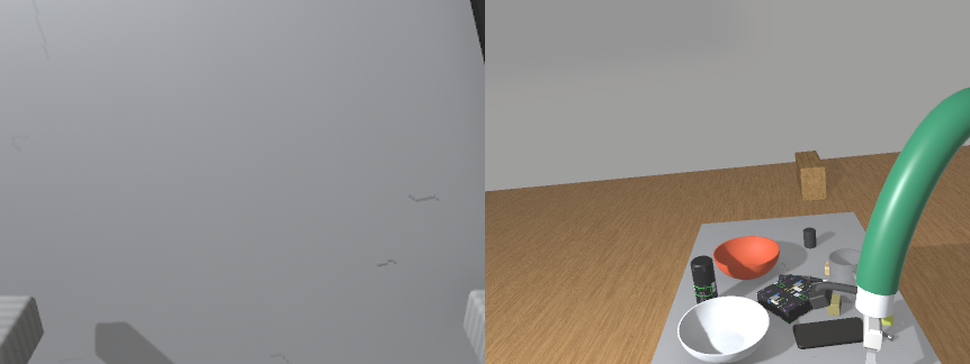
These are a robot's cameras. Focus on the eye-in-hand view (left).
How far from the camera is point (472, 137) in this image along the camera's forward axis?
123 millimetres

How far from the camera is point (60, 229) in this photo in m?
0.145

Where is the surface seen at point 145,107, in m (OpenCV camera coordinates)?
(-0.022, -0.017, 0.131)

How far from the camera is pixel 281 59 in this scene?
124mm

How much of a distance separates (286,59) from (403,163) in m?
0.037

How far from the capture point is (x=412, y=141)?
12.5 cm

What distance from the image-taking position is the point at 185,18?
0.124 metres

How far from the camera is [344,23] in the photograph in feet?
0.392

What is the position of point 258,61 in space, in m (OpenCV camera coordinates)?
(0.004, -0.027, 0.125)

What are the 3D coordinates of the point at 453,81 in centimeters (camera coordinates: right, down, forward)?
(4.7, -2.2, 12.0)

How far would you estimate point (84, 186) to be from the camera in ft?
0.459

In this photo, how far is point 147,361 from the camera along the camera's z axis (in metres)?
0.155

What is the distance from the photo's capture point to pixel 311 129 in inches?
5.03
